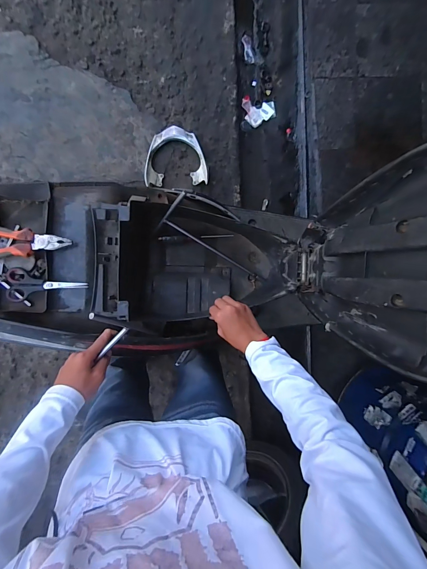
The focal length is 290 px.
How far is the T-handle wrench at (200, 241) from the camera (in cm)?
65.1
